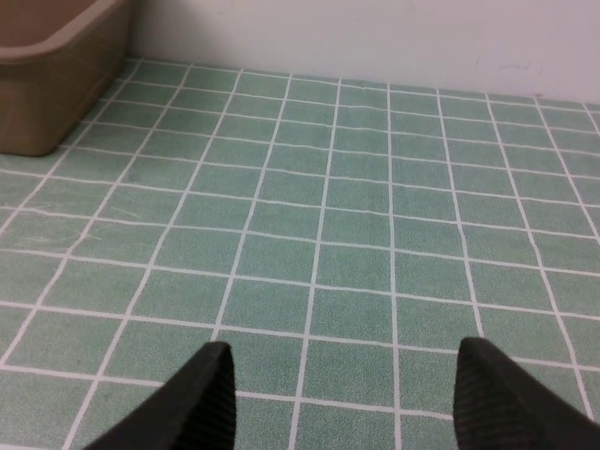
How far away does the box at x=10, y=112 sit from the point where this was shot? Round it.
39 centimetres
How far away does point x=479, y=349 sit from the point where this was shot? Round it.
11 centimetres
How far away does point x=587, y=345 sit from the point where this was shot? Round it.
31 centimetres
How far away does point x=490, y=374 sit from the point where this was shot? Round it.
10 centimetres
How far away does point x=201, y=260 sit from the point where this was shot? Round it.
34 centimetres
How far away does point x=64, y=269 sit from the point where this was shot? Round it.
33 centimetres
